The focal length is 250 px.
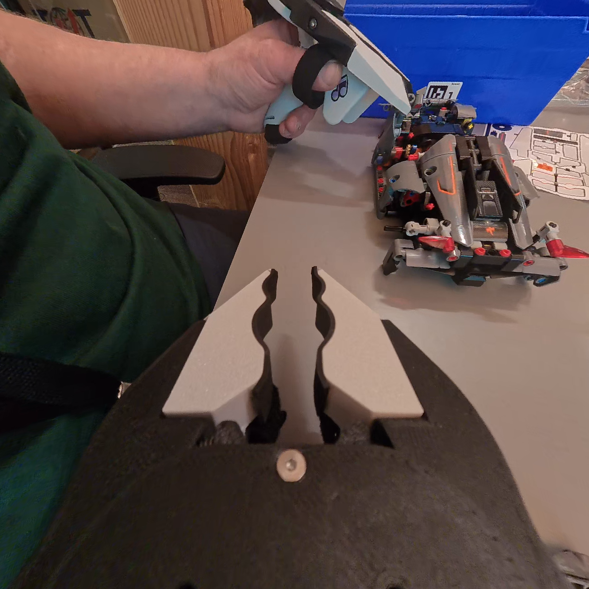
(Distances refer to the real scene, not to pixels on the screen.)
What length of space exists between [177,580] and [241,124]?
336 millimetres

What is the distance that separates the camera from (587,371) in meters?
0.17

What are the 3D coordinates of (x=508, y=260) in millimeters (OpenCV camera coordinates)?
(144, -23, 166)

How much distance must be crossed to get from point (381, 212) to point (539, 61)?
266 mm

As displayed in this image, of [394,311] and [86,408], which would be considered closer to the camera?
[86,408]

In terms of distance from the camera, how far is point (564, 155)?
29.9cm

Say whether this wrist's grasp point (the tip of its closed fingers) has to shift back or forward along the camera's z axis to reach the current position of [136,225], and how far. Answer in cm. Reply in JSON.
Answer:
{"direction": "forward", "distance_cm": 4.0}

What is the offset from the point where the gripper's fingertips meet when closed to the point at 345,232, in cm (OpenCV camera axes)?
(5.0, -4.6, 9.0)

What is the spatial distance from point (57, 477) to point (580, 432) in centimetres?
28.7

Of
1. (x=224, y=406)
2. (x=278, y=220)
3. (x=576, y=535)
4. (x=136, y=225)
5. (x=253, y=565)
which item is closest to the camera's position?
(x=253, y=565)

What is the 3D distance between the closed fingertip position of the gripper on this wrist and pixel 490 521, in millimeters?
127

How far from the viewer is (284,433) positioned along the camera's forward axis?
0.499 feet

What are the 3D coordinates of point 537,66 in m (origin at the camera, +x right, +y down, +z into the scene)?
(0.279, -0.262, 0.283)

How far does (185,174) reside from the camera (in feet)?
1.30

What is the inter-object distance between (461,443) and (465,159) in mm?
216

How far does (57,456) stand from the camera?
121mm

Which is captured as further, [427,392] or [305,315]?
[305,315]

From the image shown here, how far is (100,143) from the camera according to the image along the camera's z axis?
0.29 m

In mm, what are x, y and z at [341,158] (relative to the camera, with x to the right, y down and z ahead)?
(59, -171, 310)

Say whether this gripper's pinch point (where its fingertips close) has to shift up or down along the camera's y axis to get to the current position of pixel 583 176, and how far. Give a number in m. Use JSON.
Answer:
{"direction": "up", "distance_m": 0.117}

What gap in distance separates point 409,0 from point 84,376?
629 millimetres

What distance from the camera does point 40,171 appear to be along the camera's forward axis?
0.463ft

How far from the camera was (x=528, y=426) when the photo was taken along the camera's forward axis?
150 millimetres

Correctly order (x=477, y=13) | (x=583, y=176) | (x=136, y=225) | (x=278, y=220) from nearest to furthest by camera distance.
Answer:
(x=136, y=225) < (x=278, y=220) < (x=583, y=176) < (x=477, y=13)

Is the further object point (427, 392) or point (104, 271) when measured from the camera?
point (104, 271)

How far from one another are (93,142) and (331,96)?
0.27 m

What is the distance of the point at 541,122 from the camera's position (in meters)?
0.34
